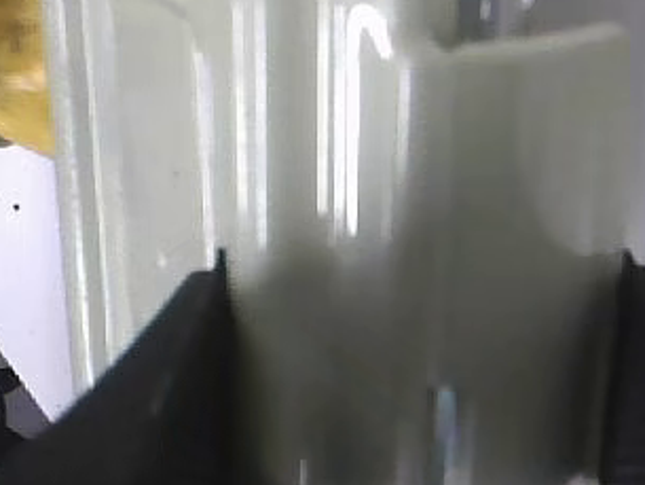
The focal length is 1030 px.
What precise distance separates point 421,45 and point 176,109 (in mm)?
44

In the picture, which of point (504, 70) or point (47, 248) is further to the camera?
point (47, 248)

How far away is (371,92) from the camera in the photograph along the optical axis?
9.1cm

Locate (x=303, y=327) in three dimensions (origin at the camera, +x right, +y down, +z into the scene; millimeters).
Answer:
(-2, 8, 106)

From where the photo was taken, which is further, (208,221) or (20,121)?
(20,121)

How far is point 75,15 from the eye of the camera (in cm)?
13.9

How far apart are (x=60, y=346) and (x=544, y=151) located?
313 millimetres

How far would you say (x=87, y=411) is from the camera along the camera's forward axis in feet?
0.296

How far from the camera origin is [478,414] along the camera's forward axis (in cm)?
10.0

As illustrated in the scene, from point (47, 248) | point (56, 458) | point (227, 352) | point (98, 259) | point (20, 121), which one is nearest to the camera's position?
point (56, 458)

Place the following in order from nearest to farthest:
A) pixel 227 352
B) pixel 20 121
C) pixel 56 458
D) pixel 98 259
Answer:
pixel 56 458
pixel 227 352
pixel 98 259
pixel 20 121

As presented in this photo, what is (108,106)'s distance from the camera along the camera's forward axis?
0.451ft

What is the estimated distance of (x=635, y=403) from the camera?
98 millimetres

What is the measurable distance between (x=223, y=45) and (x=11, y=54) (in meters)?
0.091

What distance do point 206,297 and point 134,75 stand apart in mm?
35

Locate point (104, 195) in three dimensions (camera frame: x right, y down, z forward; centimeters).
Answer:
(-2.9, -0.7, 14.6)

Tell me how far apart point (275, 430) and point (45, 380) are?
12.05 inches

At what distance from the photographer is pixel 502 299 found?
9.5 centimetres

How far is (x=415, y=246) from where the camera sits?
3.66 inches

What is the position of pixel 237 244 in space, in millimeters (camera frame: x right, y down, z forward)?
(-9, 0, 112)

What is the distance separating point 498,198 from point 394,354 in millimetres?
19

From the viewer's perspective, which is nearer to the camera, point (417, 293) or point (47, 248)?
point (417, 293)

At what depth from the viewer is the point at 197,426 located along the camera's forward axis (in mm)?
96
